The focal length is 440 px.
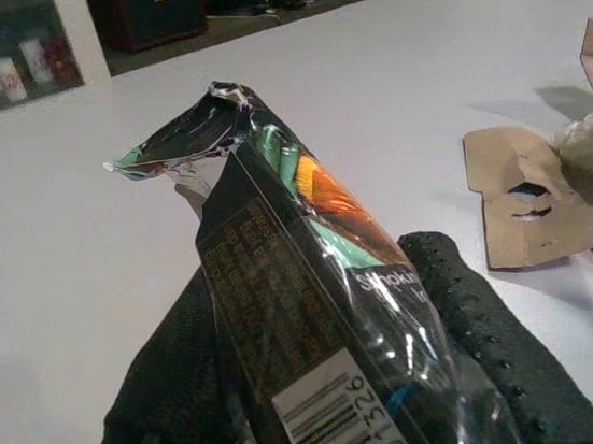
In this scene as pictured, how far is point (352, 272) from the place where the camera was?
2.29 inches

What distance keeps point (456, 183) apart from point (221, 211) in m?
0.24

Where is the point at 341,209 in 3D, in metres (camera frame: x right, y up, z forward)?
(0.007, 0.002, 0.064)

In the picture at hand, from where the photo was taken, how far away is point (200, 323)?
0.222ft

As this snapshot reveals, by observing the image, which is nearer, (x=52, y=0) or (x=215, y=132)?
(x=215, y=132)

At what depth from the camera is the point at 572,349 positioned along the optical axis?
0.588ft

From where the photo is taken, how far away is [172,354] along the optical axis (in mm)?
64

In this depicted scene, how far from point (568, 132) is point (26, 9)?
0.91 meters

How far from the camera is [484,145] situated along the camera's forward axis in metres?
0.31

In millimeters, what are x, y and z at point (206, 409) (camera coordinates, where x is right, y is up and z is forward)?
(-13, -26, 61)

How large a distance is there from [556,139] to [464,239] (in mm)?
124

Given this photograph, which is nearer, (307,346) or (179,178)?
(307,346)

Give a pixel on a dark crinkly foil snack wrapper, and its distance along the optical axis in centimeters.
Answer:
(307, 290), 5.9 centimeters

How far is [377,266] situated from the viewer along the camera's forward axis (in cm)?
6.1

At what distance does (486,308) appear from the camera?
0.07 metres

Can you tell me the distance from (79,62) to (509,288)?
2.935 ft

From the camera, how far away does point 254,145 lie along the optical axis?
0.07m

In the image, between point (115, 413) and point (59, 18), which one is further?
point (59, 18)
